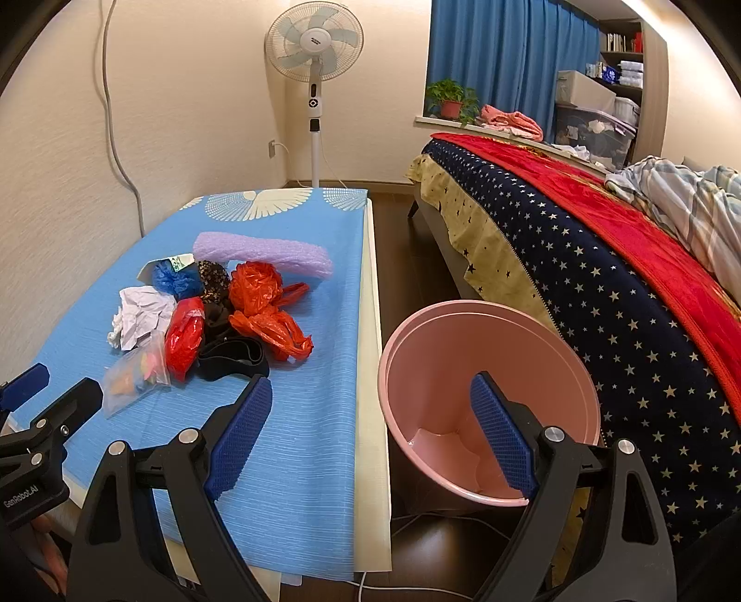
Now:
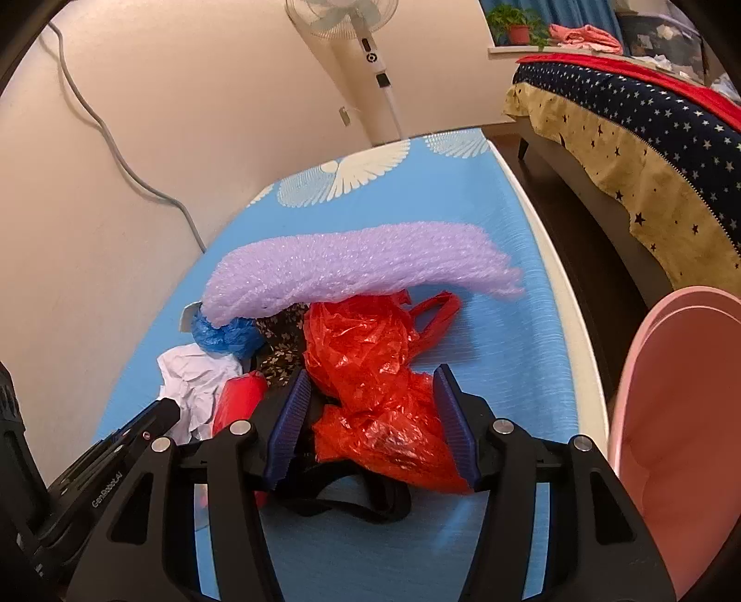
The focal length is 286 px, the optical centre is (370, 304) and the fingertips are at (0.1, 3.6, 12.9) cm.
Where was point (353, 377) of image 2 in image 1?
[251, 294]
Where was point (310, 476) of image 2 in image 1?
[220, 348]
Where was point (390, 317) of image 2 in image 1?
[271, 276]
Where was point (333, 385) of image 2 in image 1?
[242, 298]
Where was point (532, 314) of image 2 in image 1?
[344, 294]
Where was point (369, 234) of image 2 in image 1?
[270, 241]
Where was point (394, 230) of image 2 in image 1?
[281, 241]
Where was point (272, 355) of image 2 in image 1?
[205, 294]
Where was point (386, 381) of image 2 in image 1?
[265, 301]
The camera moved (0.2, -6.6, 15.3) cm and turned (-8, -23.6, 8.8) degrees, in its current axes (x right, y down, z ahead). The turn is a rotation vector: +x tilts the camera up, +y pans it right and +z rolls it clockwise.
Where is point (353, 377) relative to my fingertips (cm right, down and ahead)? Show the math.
Match in image 1: (251, 294)
Lens distortion: small
Corrected for the turn = (251, 294) rotated by (8, 23.6, -8.8) degrees = (371, 264)
Parallax in y = 264 - 377 = -113 px
Pixels from centre = 264 - 304 = -40 px
Depth = (focal length · move down - pixels from centre · move ahead) / parallax = (286 · (-6.6) - (-40) · 15.3) / (-113) = (-1887.6 - (-612)) / (-113) = -1275.6 / (-113) = 11.3 cm
Right of the camera = (x - centre x) · depth / focal length = (353 - 370) · 11.3 / 286 = -0.7 cm
Down from the camera = (y - centre y) · depth / focal length = (377 - 304) · 11.3 / 286 = 2.9 cm
Offset = (right, down, depth) - fingertips = (-0.7, 2.9, 11.3) - (0.1, 3.6, 12.9) = (-0.8, -0.7, -1.6) cm
Is that point where the fingertips would close? maybe
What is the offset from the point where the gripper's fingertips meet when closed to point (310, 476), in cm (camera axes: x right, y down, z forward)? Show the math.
Match in image 1: (220, 348)
Lens distortion: too large to triangulate
Estimated depth ≈ 11.6 cm
Right of the camera ≈ -2.9 cm
Down from the camera ≈ 8.2 cm
Offset = (right, down, depth) - fingertips = (-2.9, 8.2, 11.6) - (0.1, 3.6, 12.9) = (-3.0, 4.6, -1.3) cm
Is that point where the fingertips would close? no
